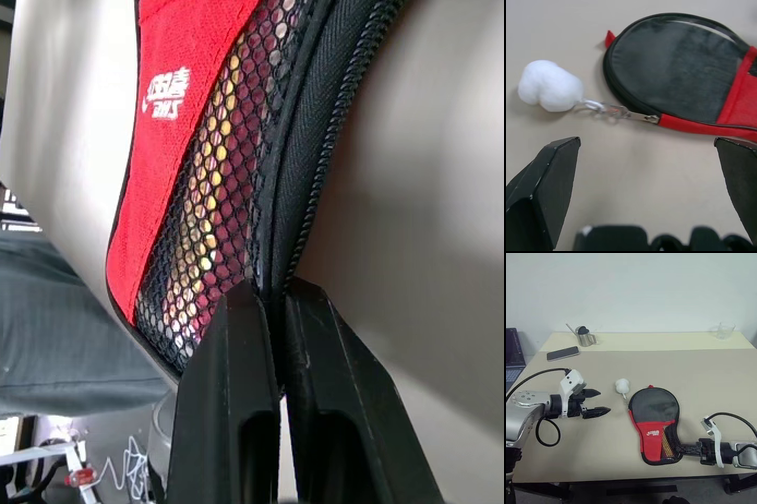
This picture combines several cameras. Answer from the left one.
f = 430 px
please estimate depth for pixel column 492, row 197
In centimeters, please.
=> around 8.6 cm
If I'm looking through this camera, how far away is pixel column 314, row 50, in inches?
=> around 3.3 in
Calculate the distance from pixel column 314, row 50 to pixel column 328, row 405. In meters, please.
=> around 0.065 m
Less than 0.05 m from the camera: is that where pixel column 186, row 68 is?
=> no
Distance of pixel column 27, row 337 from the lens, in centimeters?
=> around 61.8 cm
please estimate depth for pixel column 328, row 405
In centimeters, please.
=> around 6.4 cm
